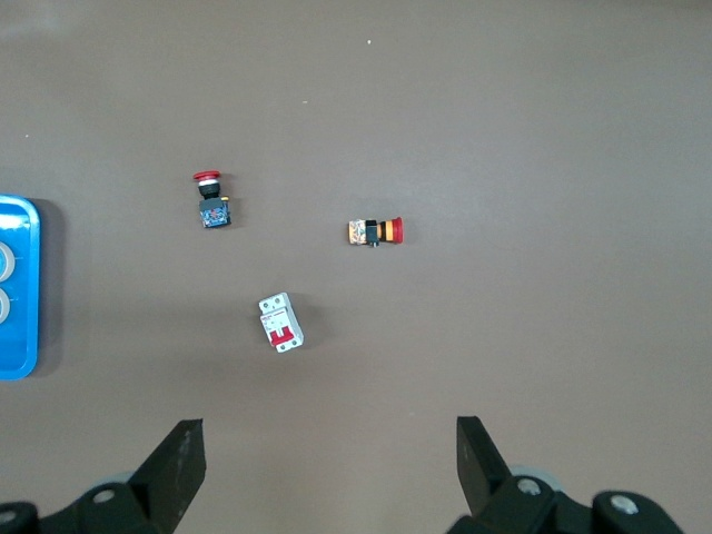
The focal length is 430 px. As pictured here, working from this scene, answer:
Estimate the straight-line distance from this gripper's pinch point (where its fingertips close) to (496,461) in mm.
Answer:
67

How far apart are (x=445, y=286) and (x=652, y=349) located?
0.343 metres

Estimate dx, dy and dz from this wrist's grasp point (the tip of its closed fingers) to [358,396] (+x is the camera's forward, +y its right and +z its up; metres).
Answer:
(0.495, 0.011, -0.136)

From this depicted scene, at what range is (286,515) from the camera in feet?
2.194

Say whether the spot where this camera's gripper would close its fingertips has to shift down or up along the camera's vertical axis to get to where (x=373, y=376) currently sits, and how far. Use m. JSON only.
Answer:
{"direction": "down", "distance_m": 0.105}

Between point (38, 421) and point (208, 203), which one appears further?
point (38, 421)

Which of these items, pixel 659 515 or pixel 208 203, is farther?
pixel 208 203

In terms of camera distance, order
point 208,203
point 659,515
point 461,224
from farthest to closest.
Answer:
1. point 461,224
2. point 208,203
3. point 659,515

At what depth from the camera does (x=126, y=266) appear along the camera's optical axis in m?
0.635

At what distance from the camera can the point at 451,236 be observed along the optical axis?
0.646m

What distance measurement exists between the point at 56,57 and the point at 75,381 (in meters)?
0.475

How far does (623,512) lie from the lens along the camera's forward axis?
9.2 centimetres

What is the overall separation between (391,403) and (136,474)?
57.7 centimetres

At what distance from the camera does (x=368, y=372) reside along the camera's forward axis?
656mm

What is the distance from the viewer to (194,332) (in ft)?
2.116

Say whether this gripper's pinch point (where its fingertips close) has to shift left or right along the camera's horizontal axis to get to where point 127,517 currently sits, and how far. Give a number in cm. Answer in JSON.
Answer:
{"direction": "left", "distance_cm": 4.0}

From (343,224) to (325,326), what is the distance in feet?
0.511

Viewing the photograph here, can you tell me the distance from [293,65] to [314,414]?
52.1cm

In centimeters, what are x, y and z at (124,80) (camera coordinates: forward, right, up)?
(61.7, -33.9, 27.2)

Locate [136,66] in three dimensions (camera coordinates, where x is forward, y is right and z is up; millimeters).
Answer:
(616, -321, 293)

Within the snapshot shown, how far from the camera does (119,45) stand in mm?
614

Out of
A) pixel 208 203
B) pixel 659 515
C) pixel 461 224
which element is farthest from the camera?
pixel 461 224

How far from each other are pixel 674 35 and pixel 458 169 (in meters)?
0.376

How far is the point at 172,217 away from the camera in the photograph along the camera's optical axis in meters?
0.632

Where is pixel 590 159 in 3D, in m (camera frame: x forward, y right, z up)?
(0.643, 0.349, 0.164)

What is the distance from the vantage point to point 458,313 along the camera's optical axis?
25.74 inches

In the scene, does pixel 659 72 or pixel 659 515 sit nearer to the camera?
pixel 659 515
